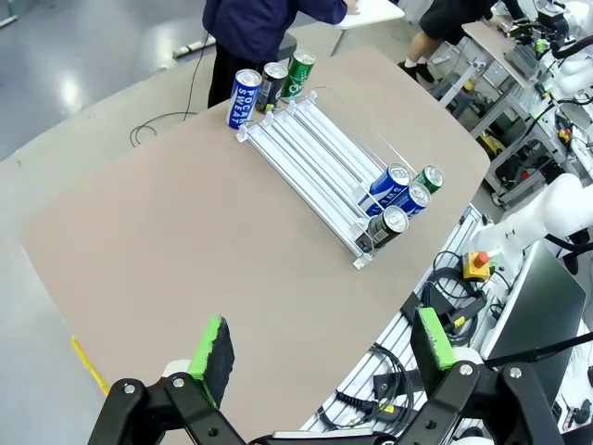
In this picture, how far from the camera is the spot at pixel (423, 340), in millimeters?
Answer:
131 mm
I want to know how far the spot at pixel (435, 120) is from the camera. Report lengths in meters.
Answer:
0.977 m
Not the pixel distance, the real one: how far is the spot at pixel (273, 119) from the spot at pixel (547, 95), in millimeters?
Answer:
2515 mm
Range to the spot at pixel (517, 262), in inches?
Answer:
35.3 in
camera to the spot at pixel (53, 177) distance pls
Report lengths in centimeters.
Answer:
137.5 cm
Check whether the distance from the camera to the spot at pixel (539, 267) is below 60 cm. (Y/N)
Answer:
N
